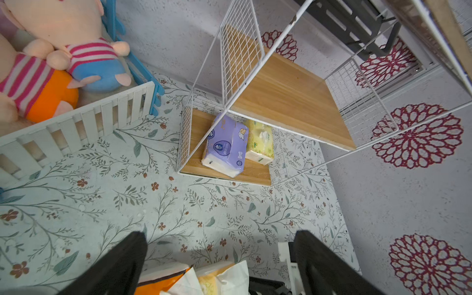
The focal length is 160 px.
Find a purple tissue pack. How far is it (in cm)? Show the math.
Location: (227, 139)
Edges: (220, 172), (233, 120)
Span in pixels = √((233 - 220)² + (172 - 120)²) = 54 px
Real span ≈ 14.5 cm
Distance from the camera = focal length × real span / span in pixels = 160 × 14.5 / 54 = 43.0 cm
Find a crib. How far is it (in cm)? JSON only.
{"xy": [92, 121], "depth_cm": 29.5}
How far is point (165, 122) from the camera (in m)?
0.439
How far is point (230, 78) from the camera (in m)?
0.234
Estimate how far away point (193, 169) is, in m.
0.409
